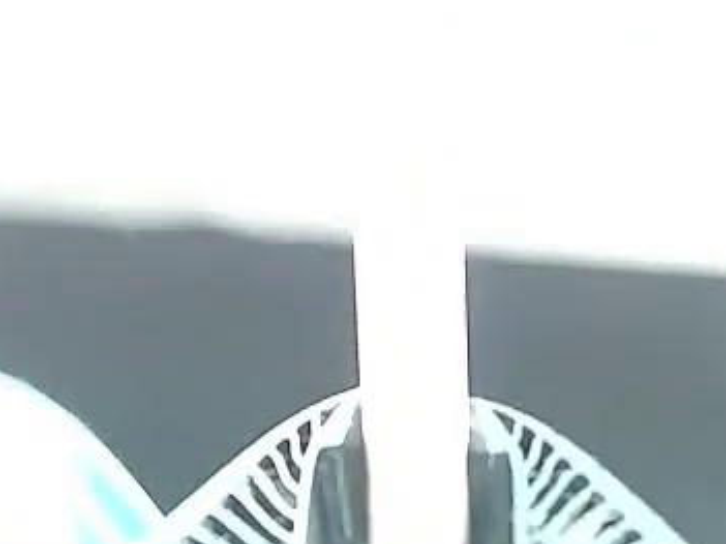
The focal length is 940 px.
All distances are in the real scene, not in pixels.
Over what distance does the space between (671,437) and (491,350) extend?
0.330 feet

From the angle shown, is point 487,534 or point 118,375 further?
point 118,375

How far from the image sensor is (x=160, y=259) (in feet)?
1.896

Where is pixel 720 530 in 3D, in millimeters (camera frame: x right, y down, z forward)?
(147, 106, 376)

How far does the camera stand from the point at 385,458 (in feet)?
0.401

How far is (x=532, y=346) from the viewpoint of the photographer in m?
0.469

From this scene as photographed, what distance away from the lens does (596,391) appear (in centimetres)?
44.1

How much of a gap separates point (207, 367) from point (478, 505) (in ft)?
1.339

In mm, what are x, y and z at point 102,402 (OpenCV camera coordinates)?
(-138, 69, 519)

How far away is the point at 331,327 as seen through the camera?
514 mm

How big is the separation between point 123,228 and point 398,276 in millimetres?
505

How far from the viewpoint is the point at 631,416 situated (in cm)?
42.7

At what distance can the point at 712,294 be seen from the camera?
1.490ft

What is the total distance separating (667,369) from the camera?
43.8 cm

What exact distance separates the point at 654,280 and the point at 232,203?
0.243m

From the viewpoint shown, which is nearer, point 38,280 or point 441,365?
point 441,365

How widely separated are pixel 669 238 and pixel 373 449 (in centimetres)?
35.9

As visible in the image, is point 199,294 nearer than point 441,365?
No

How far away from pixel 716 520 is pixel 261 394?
23.3 centimetres

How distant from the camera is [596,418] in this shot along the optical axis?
43.2cm

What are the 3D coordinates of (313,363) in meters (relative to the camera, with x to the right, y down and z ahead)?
(-0.026, 0.048, 0.501)
